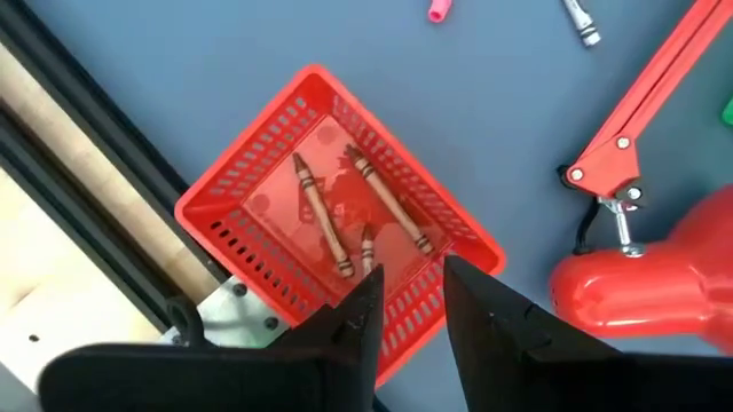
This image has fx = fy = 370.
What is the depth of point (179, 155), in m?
0.251
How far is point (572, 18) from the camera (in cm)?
24.4
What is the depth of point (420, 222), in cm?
25.5
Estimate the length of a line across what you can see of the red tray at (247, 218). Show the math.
Actual span ≈ 14.9 cm
Edge pixels: (241, 135), (439, 328)
Apparent span = √((439 − 241)² + (328 − 135)²) = 277 px
